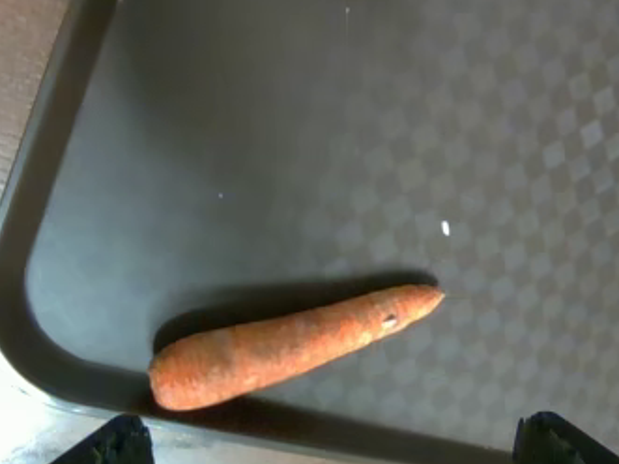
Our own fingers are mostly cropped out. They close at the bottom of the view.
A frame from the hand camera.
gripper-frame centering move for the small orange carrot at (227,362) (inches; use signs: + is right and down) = [-1.5, 2.9]
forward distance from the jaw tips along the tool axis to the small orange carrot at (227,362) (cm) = 11.5
